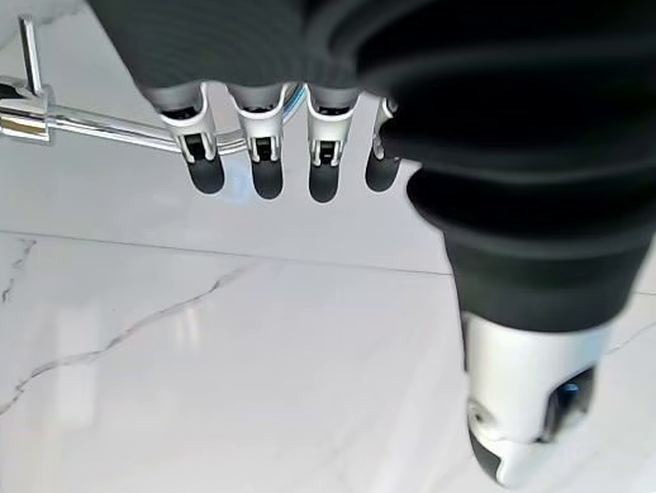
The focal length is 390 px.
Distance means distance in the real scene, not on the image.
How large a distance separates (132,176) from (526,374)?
0.478m

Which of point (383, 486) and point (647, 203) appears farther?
point (383, 486)

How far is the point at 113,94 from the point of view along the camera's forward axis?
437mm

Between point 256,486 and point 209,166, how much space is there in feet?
2.272

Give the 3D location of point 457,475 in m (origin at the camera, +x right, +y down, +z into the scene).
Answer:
(0.314, 0.555, 0.910)

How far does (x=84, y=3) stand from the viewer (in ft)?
1.349

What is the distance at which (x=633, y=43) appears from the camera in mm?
49

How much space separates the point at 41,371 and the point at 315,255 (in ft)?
1.263

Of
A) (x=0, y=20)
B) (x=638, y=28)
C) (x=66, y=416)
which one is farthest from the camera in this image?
(x=66, y=416)

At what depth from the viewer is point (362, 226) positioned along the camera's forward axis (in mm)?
600

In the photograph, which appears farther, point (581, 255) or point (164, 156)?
point (164, 156)

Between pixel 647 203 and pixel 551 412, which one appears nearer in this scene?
pixel 647 203

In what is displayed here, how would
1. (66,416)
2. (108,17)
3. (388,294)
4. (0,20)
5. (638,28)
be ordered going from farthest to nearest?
(388,294)
(66,416)
(0,20)
(108,17)
(638,28)

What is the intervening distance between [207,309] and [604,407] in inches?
38.84

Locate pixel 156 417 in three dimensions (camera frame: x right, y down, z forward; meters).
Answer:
(-0.254, 0.252, 0.559)

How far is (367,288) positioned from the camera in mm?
638

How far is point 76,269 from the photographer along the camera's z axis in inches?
18.36

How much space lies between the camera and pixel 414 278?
67.0 centimetres

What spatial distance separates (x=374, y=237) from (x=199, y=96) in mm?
506

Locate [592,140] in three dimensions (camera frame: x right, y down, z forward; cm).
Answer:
(3.5, -1.4, 5.5)

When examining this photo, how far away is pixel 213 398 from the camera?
0.587 m

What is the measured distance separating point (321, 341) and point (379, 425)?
25.6cm

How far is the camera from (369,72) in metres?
0.071
